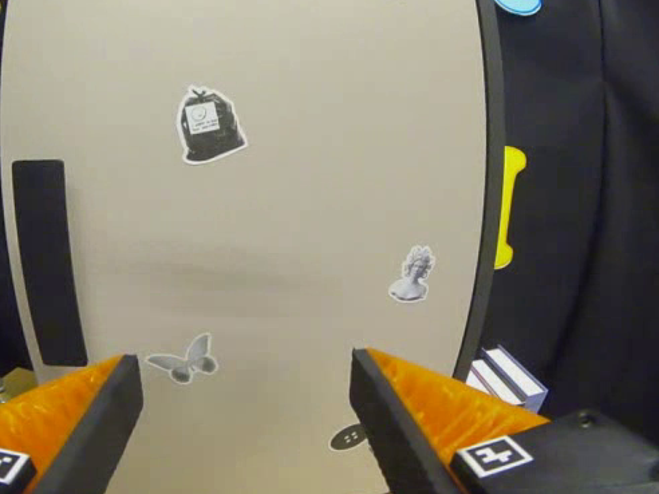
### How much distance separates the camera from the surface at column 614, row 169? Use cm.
90.7 centimetres.

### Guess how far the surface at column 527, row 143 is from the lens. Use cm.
88.2 centimetres.

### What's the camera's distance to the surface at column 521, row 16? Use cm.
79.3 centimetres.

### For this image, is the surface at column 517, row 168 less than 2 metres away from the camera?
Yep.

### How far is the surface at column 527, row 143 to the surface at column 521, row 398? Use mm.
626 millimetres.

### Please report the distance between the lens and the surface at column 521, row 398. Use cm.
52.0 centimetres.

